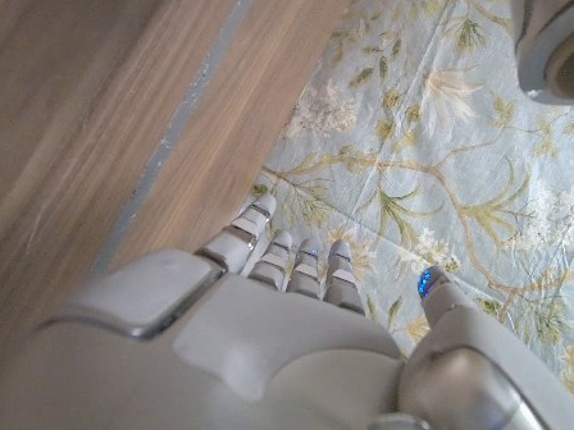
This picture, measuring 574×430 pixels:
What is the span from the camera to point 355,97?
485 millimetres

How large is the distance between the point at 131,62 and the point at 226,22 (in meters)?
0.096

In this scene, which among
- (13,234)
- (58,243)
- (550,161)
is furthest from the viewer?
(550,161)

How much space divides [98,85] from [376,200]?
0.385 metres

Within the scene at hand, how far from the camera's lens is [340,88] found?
1.619 ft

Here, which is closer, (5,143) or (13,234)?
(5,143)

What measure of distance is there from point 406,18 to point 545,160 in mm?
318

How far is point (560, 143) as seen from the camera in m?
0.402

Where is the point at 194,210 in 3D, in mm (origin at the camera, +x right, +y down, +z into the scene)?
(-105, -4, 351)

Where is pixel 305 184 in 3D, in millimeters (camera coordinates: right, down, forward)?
(35, -47, 492)

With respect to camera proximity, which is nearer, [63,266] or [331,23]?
[63,266]

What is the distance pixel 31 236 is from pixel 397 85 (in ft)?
1.594

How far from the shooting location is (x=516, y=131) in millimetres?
415

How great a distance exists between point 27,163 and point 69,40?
0.196 feet

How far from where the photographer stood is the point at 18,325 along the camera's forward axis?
205 millimetres

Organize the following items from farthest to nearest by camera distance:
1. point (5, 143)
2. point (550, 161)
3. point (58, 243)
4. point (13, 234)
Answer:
point (550, 161)
point (58, 243)
point (13, 234)
point (5, 143)

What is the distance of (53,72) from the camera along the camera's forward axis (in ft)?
0.509

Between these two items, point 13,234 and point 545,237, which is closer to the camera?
point 13,234

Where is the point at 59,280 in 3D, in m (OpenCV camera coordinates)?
(-0.153, 0.043, 0.219)

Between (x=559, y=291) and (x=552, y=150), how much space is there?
0.700 feet

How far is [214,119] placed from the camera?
30.1cm

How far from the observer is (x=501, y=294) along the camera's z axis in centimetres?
42.3

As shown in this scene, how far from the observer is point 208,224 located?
40.6 centimetres
